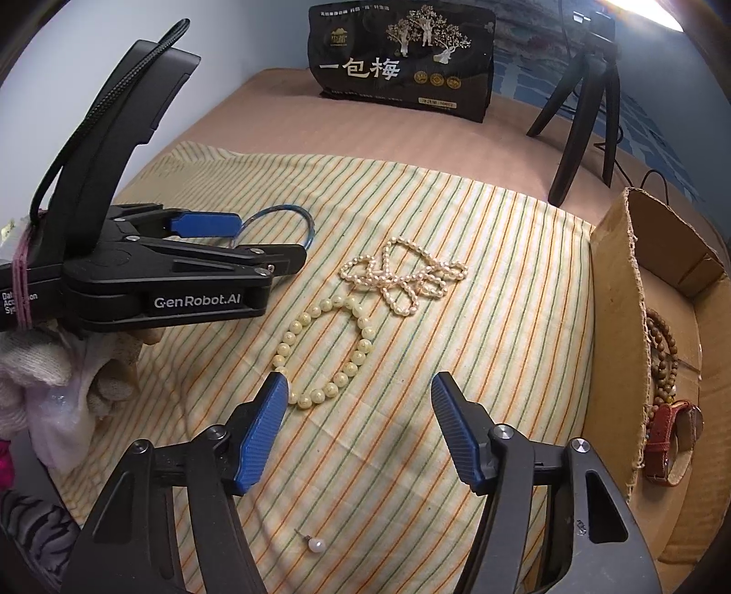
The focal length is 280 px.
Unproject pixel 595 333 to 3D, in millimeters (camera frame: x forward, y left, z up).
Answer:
(132, -151, -19)

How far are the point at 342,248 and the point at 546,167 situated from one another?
0.233m

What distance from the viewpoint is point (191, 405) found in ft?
0.477

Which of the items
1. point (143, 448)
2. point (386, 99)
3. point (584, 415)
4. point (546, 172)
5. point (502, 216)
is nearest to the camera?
point (143, 448)

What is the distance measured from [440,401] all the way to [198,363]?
0.146m

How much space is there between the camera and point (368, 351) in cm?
14.9

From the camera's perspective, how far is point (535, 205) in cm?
18.5

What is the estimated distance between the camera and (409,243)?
0.178 meters

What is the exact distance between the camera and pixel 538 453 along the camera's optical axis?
6.3 cm

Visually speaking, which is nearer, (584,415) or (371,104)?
(584,415)

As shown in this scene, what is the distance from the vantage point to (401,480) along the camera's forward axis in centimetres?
11.8

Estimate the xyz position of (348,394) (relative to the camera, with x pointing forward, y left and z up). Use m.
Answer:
(0.142, 0.006, -0.048)

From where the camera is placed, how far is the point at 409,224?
188mm

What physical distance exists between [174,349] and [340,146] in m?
0.233

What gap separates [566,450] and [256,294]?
124mm

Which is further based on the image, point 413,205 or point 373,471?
point 413,205

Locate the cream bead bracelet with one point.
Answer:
[327,350]

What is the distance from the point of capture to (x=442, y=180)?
0.205 m
